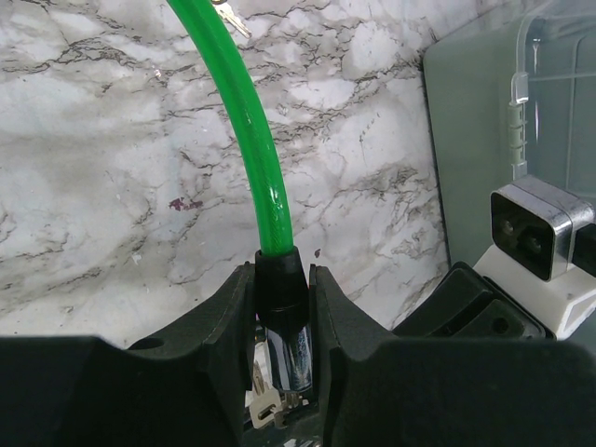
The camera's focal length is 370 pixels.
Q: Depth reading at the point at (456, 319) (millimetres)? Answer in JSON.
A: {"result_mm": 188}
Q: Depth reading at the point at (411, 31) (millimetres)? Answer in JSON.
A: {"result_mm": 374}
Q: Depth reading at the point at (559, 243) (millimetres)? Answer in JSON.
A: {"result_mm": 168}
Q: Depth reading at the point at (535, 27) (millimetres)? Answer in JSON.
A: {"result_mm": 295}
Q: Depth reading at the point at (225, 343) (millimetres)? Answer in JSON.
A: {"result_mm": 82}
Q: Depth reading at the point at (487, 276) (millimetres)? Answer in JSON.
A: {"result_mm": 210}
